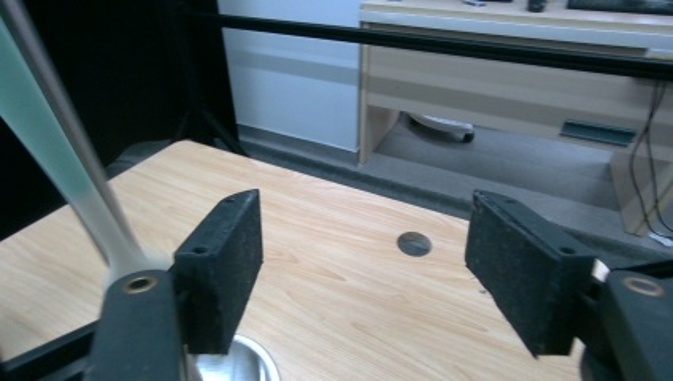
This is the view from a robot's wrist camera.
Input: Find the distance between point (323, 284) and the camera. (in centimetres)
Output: Estimated at 44.1cm.
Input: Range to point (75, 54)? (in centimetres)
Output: 117.0cm or so.
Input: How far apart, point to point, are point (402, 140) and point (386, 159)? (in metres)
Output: I'd say 0.220m.
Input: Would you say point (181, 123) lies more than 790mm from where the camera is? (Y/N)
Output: Y
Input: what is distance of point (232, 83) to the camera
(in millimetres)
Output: About 1747mm from the camera.
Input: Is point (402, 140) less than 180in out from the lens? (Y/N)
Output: Y
